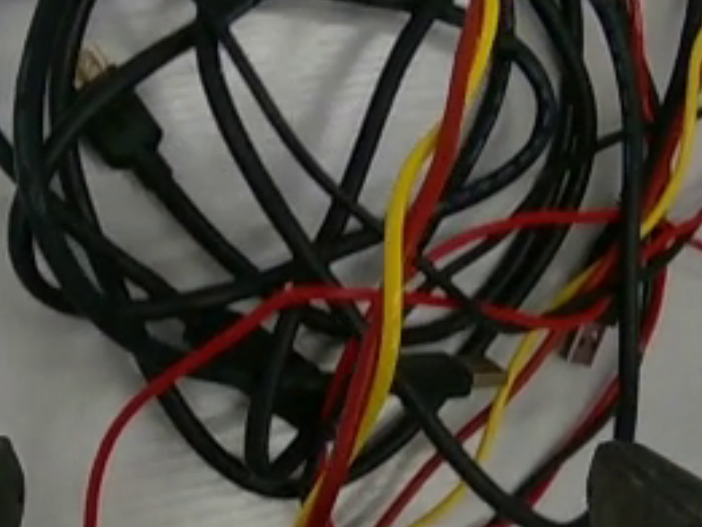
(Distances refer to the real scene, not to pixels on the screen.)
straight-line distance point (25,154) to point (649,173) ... 16.5 centimetres
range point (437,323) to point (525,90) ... 6.7 centimetres
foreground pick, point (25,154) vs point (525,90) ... point (25,154)
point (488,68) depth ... 27.8 centimetres
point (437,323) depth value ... 27.3 centimetres
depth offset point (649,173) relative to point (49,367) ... 4.8 centimetres
